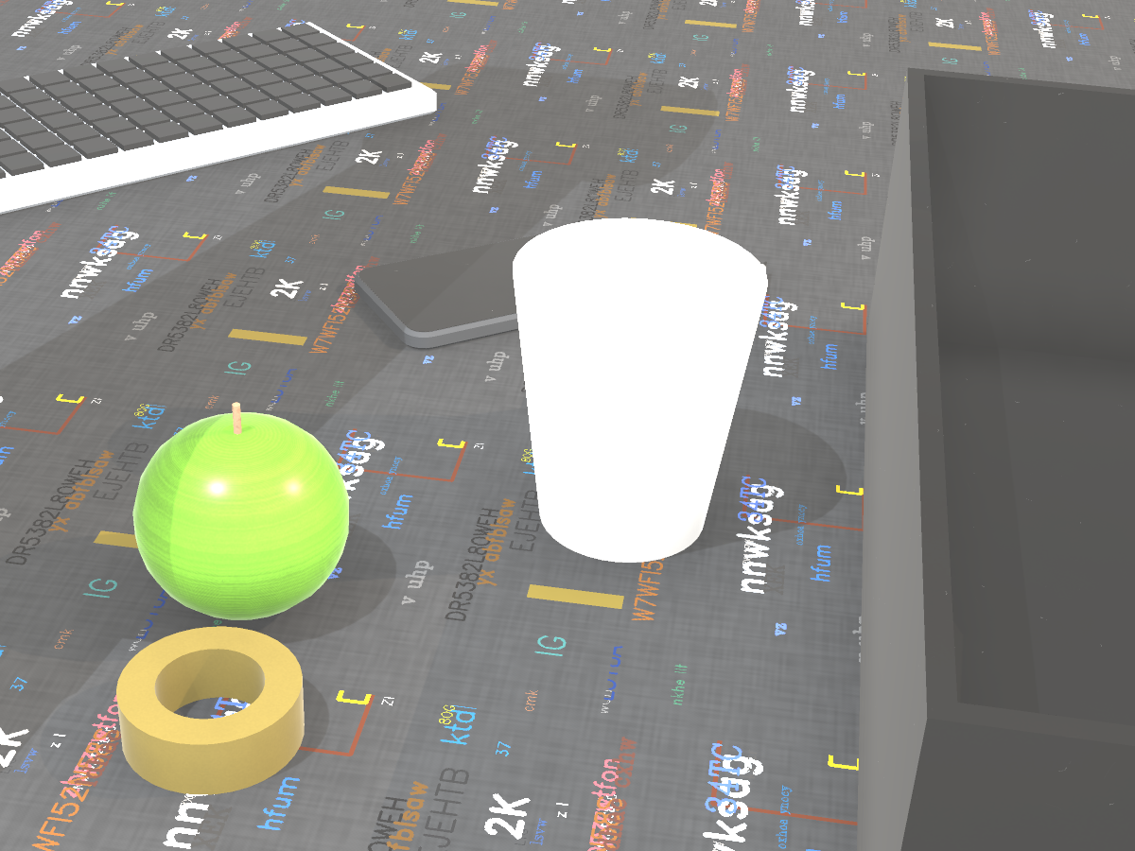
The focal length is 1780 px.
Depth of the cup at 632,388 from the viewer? 0.57 m
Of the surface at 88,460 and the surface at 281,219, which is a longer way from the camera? the surface at 281,219
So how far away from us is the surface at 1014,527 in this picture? 0.64 m
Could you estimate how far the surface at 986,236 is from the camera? 0.73 m
